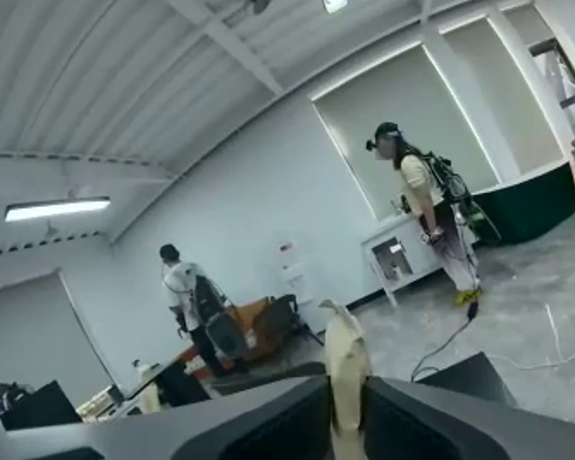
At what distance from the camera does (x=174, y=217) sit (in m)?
3.827

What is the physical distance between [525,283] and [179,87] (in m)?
3.416

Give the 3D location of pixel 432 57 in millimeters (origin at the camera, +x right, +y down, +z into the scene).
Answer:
(1626, -2127, 2498)

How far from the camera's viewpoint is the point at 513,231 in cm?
190.5

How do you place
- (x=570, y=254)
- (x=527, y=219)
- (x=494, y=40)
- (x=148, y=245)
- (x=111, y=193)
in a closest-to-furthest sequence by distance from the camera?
(x=570, y=254) < (x=527, y=219) < (x=494, y=40) < (x=111, y=193) < (x=148, y=245)

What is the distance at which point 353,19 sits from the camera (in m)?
2.368

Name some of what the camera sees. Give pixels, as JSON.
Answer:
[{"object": "beige toothbrush", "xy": [346, 426]}]

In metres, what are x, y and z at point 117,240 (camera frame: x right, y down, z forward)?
(-2.947, 0.144, 4.321)

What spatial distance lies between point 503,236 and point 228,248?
10.930 feet

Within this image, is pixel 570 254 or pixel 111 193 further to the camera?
pixel 111 193

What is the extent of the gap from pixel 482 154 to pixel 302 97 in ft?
7.550

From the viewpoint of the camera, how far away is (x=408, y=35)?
2.561 m

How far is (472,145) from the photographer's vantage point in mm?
2478

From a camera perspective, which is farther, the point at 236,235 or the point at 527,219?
the point at 236,235

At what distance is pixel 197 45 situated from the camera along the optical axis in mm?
2010

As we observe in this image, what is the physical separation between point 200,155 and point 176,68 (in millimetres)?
1348

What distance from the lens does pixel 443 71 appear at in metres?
2.460

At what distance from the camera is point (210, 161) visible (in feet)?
11.643
